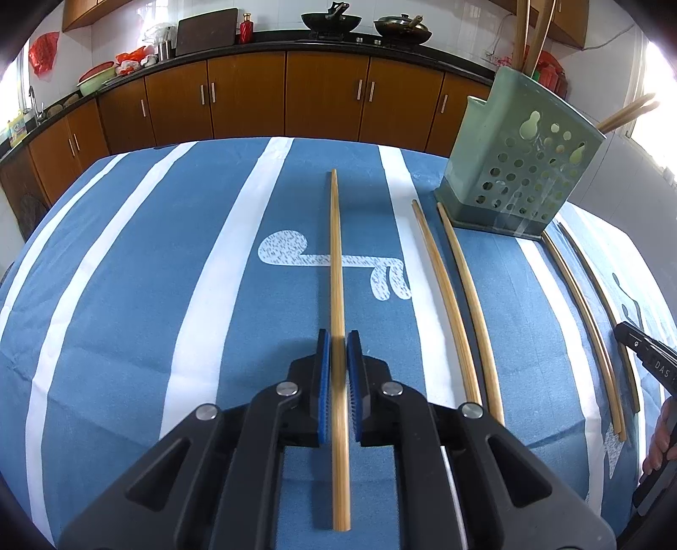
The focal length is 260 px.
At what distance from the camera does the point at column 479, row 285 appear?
Roughly 17.1 centimeters

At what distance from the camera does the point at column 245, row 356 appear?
Roughly 12.3 centimeters

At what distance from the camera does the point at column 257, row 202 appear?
Roughly 20.2 centimeters

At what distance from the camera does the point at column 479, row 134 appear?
Roughly 15.6 centimeters

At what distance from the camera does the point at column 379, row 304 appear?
Roughly 15.2 centimeters

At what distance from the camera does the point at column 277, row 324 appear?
Roughly 13.7 centimeters

